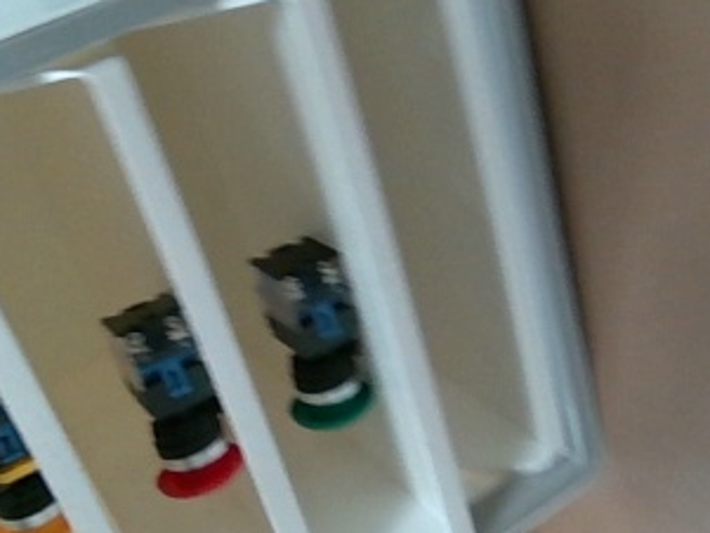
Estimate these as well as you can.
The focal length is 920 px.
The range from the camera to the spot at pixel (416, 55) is 36.7 centimetres.
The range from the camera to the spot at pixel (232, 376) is 32.7 centimetres.
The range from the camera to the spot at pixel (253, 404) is 33.4 centimetres.
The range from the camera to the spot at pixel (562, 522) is 50.0 centimetres.
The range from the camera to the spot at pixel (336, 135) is 31.5 centimetres.
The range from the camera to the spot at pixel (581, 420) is 42.2 centimetres.
